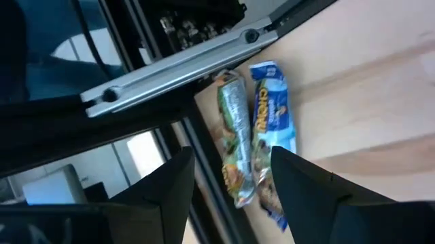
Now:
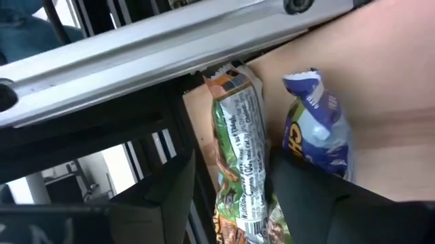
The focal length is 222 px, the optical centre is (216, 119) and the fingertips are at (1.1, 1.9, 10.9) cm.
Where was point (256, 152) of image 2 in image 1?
[243, 115]
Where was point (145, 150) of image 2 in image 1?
[169, 135]
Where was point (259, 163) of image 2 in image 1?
[245, 122]
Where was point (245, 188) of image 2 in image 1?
[239, 138]
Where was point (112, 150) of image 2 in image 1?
[141, 137]
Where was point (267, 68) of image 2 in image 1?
[245, 70]
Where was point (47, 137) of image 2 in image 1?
[125, 119]
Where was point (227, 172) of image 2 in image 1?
[228, 134]
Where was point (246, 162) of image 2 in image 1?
[238, 121]
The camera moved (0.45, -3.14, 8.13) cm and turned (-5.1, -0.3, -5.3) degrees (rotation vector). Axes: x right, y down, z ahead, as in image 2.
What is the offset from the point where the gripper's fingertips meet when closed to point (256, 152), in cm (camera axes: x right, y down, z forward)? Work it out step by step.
In image 1: (243, 115)
Lens distortion: small
Without the rotation = (243, 115) rotated by (5.1, 0.3, 5.3) degrees = (245, 98)
Disparity in y = 98 - 152 = -54 px
Pixels from centre = 98 - 119 = -21 px
Depth = (focal length * move down - pixels from centre * move ahead) / disparity = (222 * (-3.14) - (-21) * 8.13) / (-54) = (-697.08 - (-170.73)) / (-54) = -526.35 / (-54) = 9.7 cm
Right of the camera = (x - centre x) * depth / focal length = (256 - 216) * 9.7 / 222 = 1.7 cm
Down from the camera = (y - centre y) * depth / focal length = (152 - 119) * 9.7 / 222 = 1.4 cm
From the fingertips = (right, down, depth) - fingertips = (1.7, 1.4, 9.7) - (1.1, 1.9, 10.9) = (0.6, -0.5, -1.2) cm
Between the fingers? yes
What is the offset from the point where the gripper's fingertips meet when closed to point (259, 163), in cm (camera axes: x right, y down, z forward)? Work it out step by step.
In image 1: (245, 122)
Lens distortion: small
Without the rotation = (245, 122) rotated by (5.1, 0.3, 5.3) degrees = (247, 105)
Disparity in y = 105 - 163 = -58 px
Pixels from centre = 105 - 119 = -14 px
Depth = (focal length * move down - pixels from centre * move ahead) / disparity = (222 * (-3.14) - (-14) * 8.13) / (-58) = (-697.08 - (-113.82)) / (-58) = -583.26 / (-58) = 10.1 cm
Right of the camera = (x - centre x) * depth / focal length = (259 - 216) * 10.1 / 222 = 2.0 cm
Down from the camera = (y - centre y) * depth / focal length = (163 - 119) * 10.1 / 222 = 2.0 cm
From the fingertips = (right, down, depth) - fingertips = (2.0, 2.0, 10.1) - (1.1, 1.9, 10.9) = (0.9, 0.1, -0.8) cm
Between the fingers? yes
